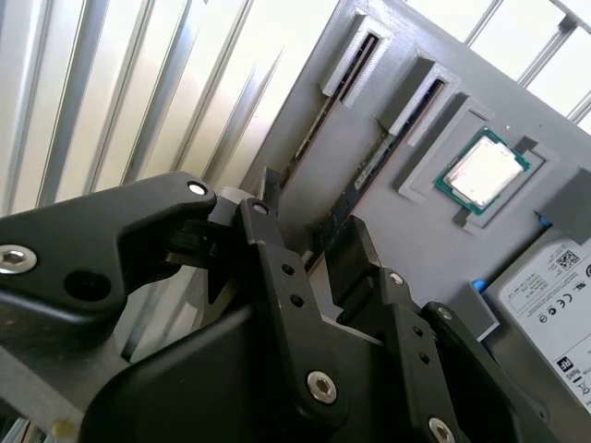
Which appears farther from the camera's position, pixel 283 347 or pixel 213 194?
pixel 213 194

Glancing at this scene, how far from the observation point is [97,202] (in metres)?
0.081

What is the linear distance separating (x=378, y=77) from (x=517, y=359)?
17.1 centimetres

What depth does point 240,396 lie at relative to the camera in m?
0.062

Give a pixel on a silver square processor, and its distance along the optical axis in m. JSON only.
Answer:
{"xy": [485, 170], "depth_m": 0.190}

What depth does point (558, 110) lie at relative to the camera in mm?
193

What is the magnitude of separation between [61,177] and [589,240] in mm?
290

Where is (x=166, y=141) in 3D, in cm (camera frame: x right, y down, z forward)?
(-6.9, -4.3, 19.6)

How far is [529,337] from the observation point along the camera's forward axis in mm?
199

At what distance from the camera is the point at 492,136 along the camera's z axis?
7.20 inches

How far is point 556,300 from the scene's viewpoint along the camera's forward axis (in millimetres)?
194

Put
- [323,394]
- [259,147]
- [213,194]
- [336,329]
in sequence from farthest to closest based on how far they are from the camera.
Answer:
[259,147] → [213,194] → [336,329] → [323,394]

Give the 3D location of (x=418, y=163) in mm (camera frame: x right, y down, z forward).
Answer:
(65, -30, 190)

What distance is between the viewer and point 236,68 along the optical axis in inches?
7.04

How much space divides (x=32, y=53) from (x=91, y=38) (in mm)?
31

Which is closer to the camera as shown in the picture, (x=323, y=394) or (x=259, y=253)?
(x=323, y=394)

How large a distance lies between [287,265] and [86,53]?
6.28 inches

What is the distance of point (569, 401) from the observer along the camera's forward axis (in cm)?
17.1
